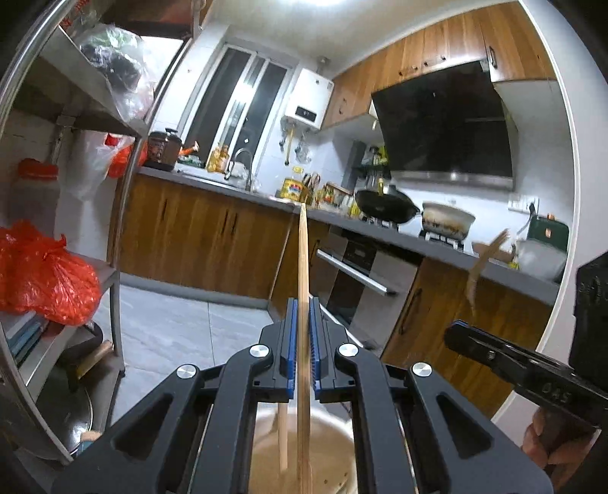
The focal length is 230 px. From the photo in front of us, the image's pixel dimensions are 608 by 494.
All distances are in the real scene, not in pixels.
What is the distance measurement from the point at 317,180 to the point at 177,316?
57.51 inches

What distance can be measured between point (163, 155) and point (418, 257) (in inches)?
59.16

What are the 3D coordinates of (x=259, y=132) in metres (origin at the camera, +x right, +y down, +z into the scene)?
(-0.379, -1.084, 1.945)

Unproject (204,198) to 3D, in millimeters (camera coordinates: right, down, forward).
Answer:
(-582, -310, 1304)

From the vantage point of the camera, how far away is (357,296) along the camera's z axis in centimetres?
84.5

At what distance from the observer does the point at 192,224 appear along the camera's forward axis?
1.313 m

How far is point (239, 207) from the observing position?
140.4cm

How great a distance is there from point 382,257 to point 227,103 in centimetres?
191.7

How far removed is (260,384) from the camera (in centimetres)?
6.7

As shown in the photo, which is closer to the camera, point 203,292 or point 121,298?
point 121,298

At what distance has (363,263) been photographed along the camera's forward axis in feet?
2.797

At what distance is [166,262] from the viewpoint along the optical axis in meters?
1.300

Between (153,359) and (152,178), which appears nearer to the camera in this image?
(153,359)

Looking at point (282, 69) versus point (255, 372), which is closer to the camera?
point (255, 372)

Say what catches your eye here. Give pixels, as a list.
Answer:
- cream holder [334,456]
- chopstick [302,289]

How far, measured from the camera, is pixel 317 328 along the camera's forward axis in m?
0.093

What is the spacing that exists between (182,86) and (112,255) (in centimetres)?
158.4

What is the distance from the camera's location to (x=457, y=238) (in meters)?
0.763
